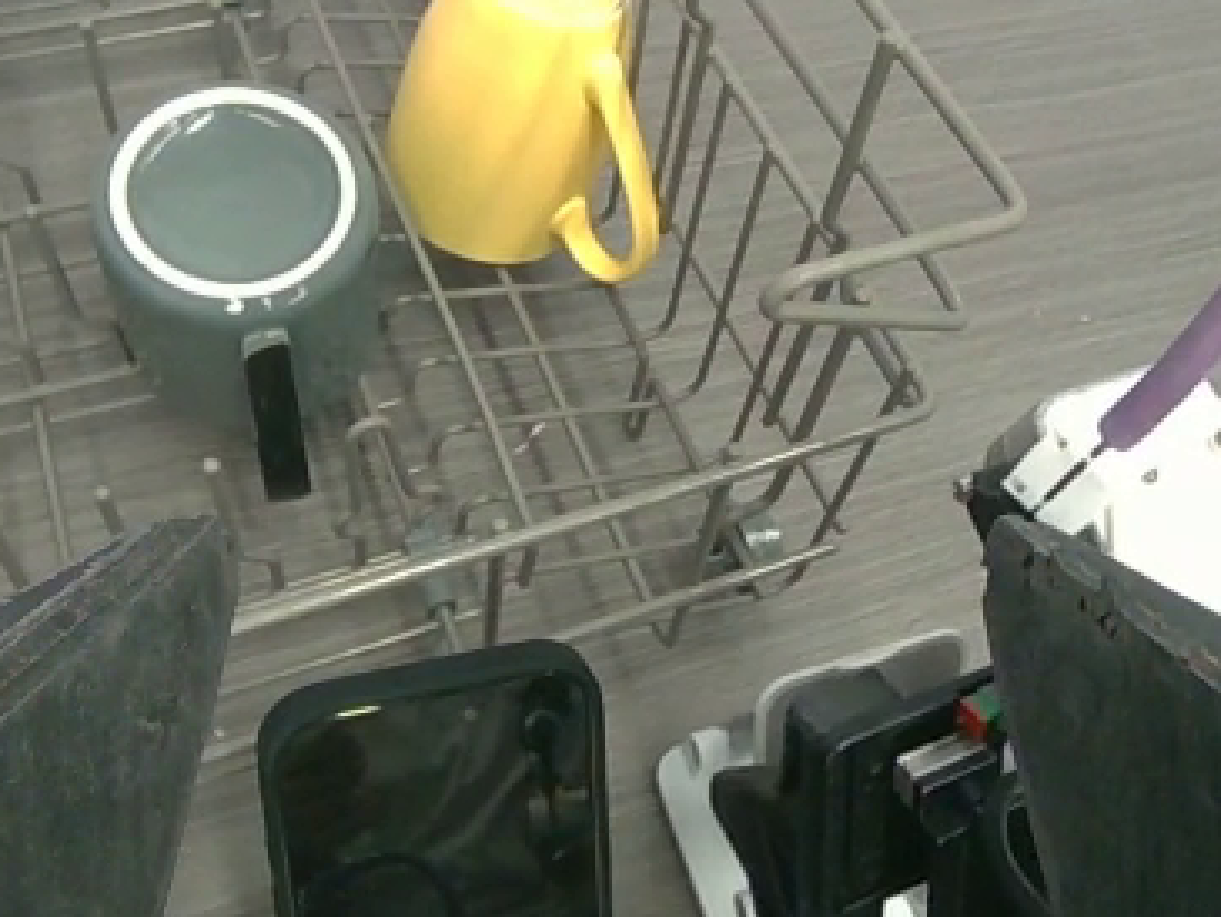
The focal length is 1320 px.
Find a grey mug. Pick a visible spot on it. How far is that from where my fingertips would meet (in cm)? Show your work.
Where the fingertips would meet: at (605, 550), depth ~ 14.9 cm
Grey mug: at (235, 215), depth ~ 38.6 cm
Forward = object depth - fingertip depth = 38.6 - 14.9 = 23.7 cm
Right of the fingertips ~ -11.4 cm
Down from the fingertips ~ -6.9 cm
Distance = sqrt(forward**2 + right**2 + down**2) = sqrt(23.7**2 + (-11.4)**2 + (-6.9)**2) = 27.2 cm
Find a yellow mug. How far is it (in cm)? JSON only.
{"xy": [510, 105], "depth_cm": 43.8}
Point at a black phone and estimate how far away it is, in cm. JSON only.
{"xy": [436, 791], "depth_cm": 28.2}
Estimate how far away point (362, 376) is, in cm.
46.0
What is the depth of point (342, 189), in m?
0.394
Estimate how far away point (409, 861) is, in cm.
28.5
